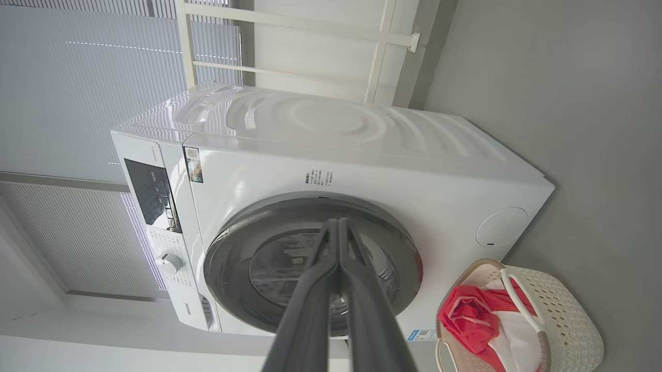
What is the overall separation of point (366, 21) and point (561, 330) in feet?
4.40

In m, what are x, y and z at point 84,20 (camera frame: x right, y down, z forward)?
(-1.174, -0.894, 1.134)

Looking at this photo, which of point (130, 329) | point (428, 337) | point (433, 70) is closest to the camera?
point (428, 337)

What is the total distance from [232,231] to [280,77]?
1085 mm

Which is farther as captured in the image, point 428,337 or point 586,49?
point 428,337

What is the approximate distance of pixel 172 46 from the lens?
48.35 inches

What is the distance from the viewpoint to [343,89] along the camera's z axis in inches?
52.65

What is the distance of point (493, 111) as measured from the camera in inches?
28.32

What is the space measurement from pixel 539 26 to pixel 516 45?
0.08 m

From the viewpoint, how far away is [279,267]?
0.65 meters

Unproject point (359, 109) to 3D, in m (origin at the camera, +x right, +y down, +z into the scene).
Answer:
(0.089, -0.287, 0.749)

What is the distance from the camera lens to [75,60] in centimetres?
122.4

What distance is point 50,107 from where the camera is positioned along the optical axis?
52.81 inches

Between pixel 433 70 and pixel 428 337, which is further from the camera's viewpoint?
pixel 433 70

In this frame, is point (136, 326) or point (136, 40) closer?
point (136, 40)

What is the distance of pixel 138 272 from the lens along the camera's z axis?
2.03 m

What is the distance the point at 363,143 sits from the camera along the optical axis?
1.747 feet

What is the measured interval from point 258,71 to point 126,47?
66.6cm

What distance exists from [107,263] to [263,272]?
2.10 meters

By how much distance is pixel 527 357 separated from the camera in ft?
1.38

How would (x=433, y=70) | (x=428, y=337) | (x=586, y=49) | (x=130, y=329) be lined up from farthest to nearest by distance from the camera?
(x=130, y=329) → (x=433, y=70) → (x=428, y=337) → (x=586, y=49)

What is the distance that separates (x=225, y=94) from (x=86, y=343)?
2335 millimetres

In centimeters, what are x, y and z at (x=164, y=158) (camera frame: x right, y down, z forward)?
(-29.7, -8.6, 45.2)
